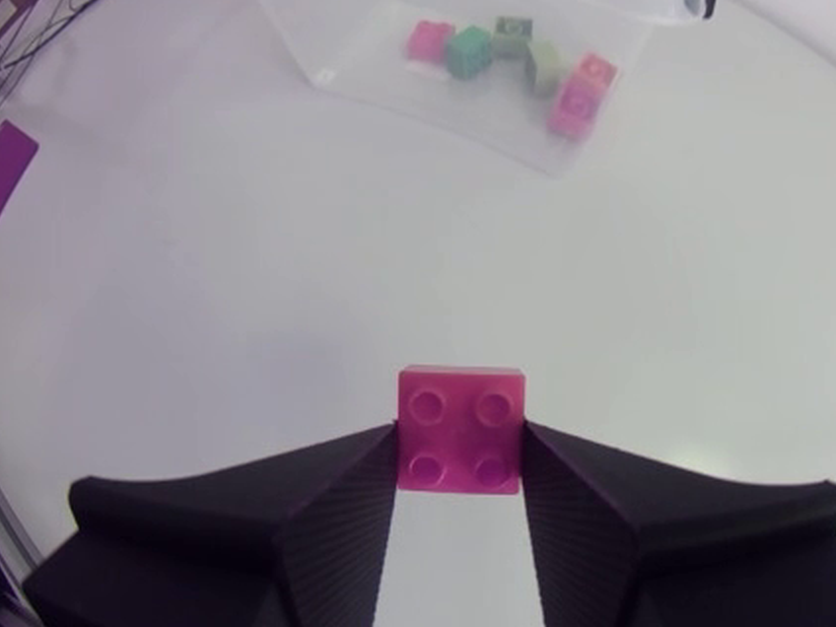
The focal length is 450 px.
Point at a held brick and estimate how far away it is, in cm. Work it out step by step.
Position in the image: (462, 428)
Endpoints: (457, 493), (462, 366)
Span in the image = √((462 − 457)² + (493 − 366)²) = 127 px
Actual span ≈ 3.0 cm
Depth = focal length × actual span / span in the image = 450 × 3.0 / 127 = 10.6 cm
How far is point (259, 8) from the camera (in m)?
0.366
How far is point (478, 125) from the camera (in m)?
0.303
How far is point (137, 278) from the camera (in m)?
0.279
